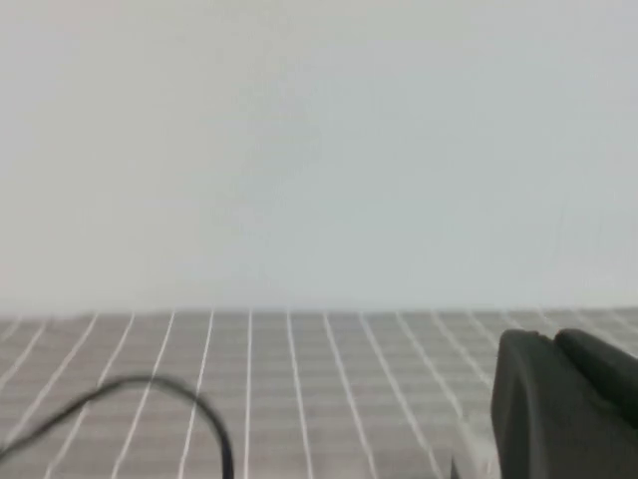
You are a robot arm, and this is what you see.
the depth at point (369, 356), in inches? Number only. 25.4
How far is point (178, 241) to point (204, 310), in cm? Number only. 10.9
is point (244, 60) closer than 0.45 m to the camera no
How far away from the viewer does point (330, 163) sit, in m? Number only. 0.680
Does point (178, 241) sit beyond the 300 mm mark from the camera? yes
